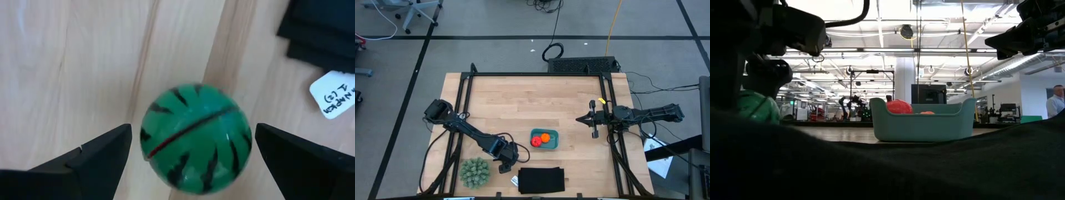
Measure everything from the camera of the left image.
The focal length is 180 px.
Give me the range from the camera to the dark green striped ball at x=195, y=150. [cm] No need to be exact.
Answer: approximately 8cm
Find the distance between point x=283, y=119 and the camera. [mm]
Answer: approximately 145mm
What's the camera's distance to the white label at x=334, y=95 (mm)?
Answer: approximately 141mm
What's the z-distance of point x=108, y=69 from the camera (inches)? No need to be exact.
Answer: approximately 5in
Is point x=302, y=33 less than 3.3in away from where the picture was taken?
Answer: no
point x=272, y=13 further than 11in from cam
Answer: no
